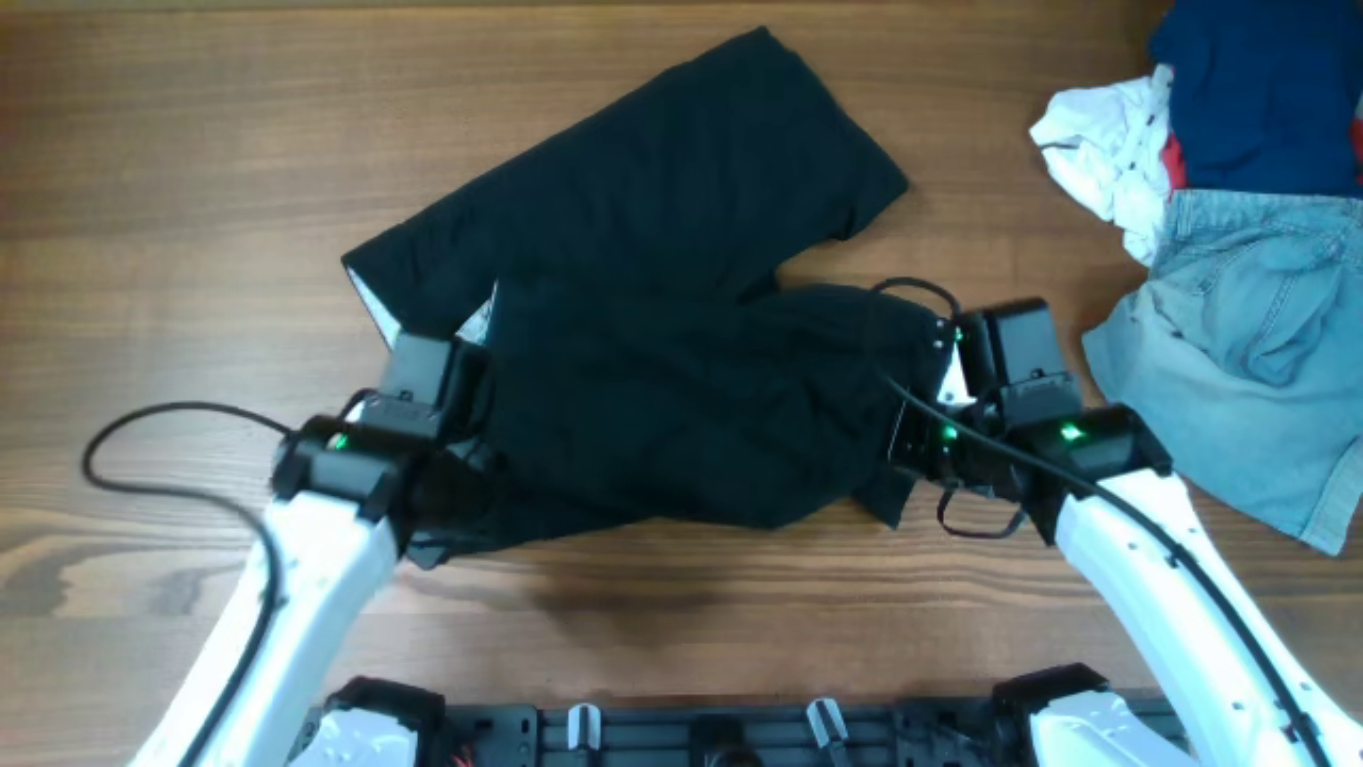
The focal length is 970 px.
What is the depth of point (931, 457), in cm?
71.6
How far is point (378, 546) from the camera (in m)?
0.519
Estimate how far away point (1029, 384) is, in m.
0.615
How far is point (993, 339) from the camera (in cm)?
62.5
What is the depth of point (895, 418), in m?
0.723
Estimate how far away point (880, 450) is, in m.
0.726
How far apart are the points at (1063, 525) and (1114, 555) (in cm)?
4.0
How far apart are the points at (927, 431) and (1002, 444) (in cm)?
13.1
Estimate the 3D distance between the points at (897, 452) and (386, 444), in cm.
37.2
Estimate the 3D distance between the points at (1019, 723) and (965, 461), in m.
0.193
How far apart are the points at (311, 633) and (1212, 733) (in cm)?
43.3
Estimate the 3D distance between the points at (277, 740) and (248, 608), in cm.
6.5
